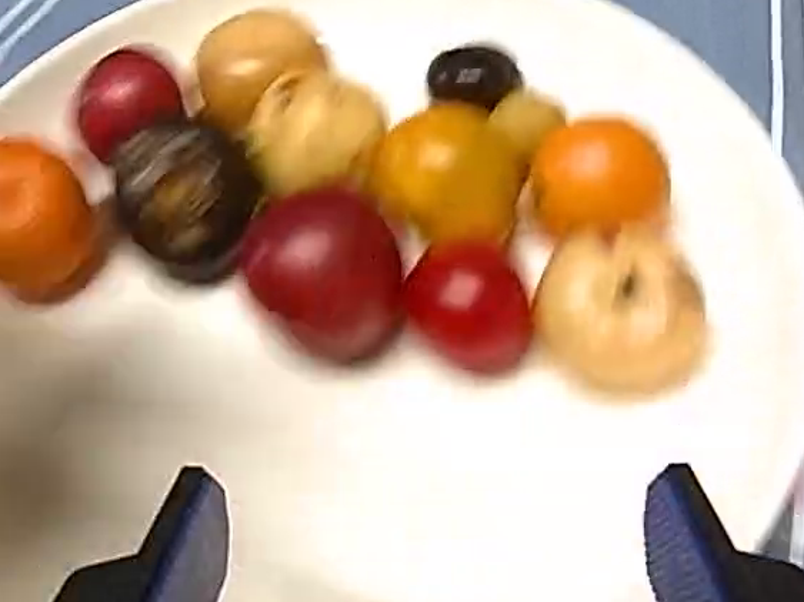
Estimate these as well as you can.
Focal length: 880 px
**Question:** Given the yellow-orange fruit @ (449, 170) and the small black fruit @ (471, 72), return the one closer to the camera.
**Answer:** the yellow-orange fruit

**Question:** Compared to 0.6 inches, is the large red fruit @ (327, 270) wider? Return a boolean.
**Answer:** true

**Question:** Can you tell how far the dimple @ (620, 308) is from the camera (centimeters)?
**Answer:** 20.1 centimeters

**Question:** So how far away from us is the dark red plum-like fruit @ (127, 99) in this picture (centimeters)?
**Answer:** 24.3 centimeters

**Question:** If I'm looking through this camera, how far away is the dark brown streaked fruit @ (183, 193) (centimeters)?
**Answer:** 22.7 centimeters

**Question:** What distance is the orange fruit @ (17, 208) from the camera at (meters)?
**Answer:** 0.221 meters

